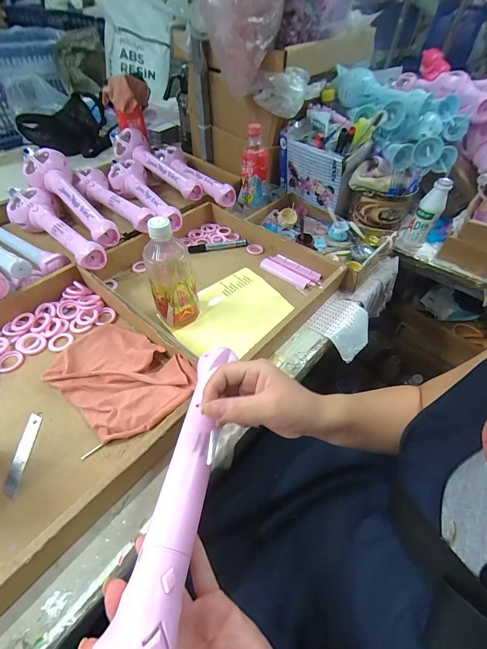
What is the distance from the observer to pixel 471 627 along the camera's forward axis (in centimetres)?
14.2

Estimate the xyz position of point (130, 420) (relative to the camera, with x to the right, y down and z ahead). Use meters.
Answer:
(-0.149, 0.127, 0.388)

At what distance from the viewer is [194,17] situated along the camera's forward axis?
61.6 cm

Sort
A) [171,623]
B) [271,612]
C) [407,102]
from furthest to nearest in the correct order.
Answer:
[407,102], [271,612], [171,623]

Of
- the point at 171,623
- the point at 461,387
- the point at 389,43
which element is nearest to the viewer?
the point at 171,623

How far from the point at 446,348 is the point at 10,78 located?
2.305 metres

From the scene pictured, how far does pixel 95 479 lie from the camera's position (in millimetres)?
350

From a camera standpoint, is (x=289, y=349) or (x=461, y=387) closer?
(x=461, y=387)

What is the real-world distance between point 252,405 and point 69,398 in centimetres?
30.0

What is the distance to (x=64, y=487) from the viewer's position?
345mm

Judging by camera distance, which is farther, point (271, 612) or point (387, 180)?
point (387, 180)

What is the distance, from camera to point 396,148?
0.609 m

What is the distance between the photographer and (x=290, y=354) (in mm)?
487

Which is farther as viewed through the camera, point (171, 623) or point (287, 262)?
point (287, 262)

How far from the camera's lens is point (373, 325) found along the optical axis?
0.930 meters

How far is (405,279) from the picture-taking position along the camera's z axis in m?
0.867

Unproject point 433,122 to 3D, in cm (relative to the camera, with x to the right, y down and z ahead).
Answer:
(42.6, -45.5, 66.1)

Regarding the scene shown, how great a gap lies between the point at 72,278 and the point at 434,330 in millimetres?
944

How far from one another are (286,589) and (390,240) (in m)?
0.626

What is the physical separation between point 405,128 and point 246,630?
2.920 feet

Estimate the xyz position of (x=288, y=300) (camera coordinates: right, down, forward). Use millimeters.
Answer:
(85, -46, 554)

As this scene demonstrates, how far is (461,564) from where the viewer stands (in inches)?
7.37

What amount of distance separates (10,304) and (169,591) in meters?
0.500
